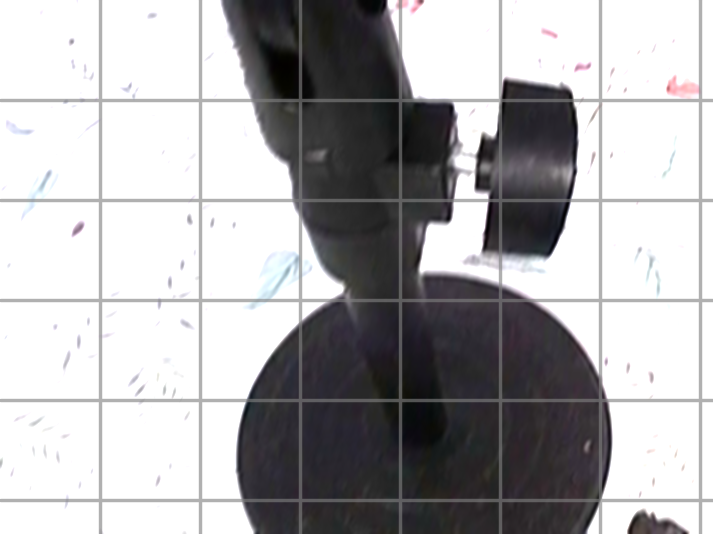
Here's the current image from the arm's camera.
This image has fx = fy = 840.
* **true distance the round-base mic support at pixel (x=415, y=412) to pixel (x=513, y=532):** 5 centimeters
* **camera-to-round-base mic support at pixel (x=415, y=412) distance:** 22 centimeters
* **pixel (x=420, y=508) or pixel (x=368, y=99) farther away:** pixel (x=420, y=508)
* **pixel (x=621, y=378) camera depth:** 25 centimeters
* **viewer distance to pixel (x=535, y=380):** 24 centimeters
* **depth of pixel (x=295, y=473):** 24 centimeters
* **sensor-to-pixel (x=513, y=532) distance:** 22 centimeters
